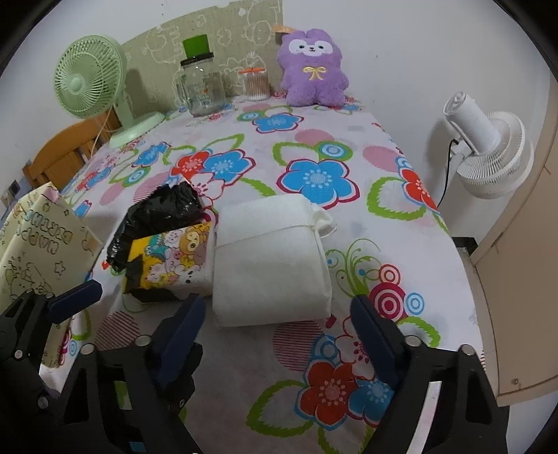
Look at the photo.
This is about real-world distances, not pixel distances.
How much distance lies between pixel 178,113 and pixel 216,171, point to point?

About 39.0 centimeters.

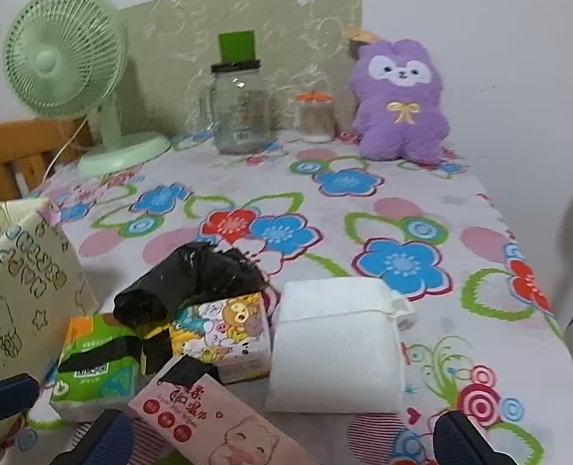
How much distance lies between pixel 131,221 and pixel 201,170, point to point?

About 14.6 centimeters.

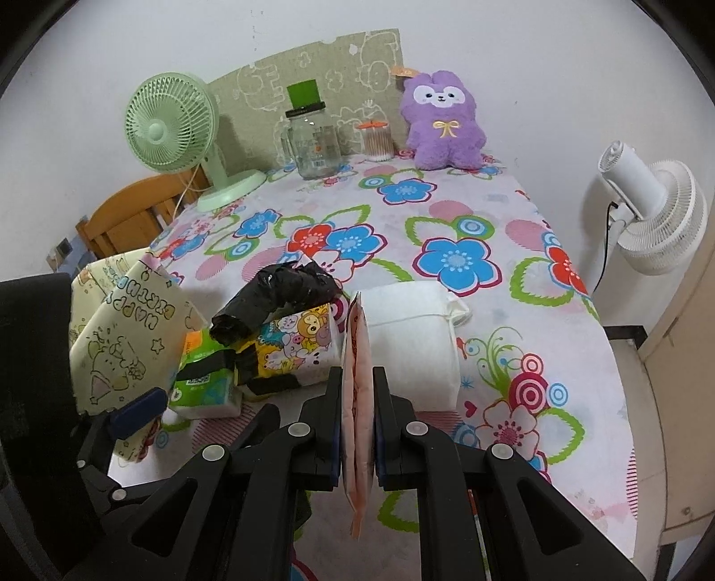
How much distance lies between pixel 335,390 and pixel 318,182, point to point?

About 43.8 centimeters.

